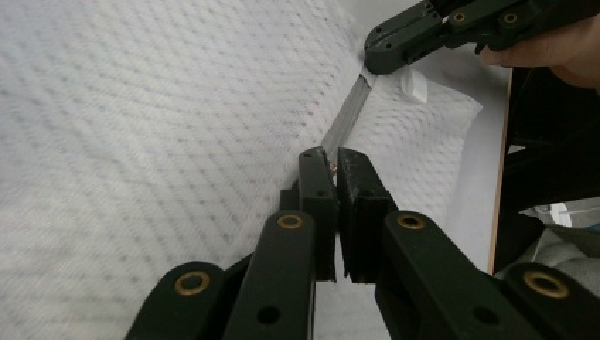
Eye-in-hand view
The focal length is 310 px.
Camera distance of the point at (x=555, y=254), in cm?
27.1 centimeters
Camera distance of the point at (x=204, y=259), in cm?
10.6 centimeters
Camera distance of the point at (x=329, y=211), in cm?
7.9 centimeters
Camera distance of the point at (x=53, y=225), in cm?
8.9 centimeters
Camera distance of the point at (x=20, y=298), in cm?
8.1 centimeters
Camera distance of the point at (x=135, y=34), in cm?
12.1 centimeters
